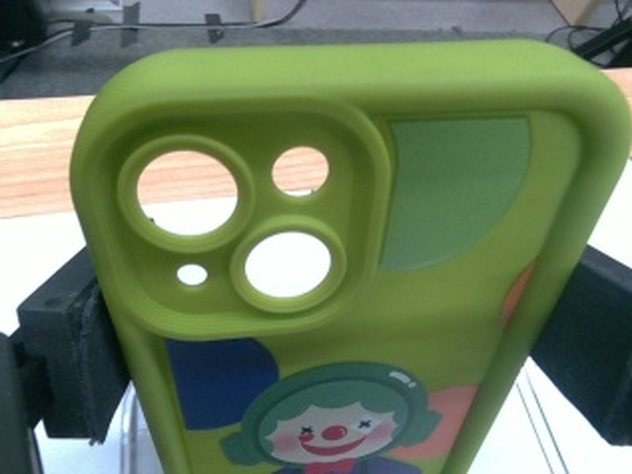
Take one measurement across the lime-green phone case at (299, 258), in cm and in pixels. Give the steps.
Real size ≈ 7.8 cm
Opposite edges: (94, 258), (579, 258)
Size in the image = 579 − 94 = 485 px
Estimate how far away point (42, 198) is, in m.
0.233
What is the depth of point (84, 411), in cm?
7.2
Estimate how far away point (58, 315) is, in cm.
6.6
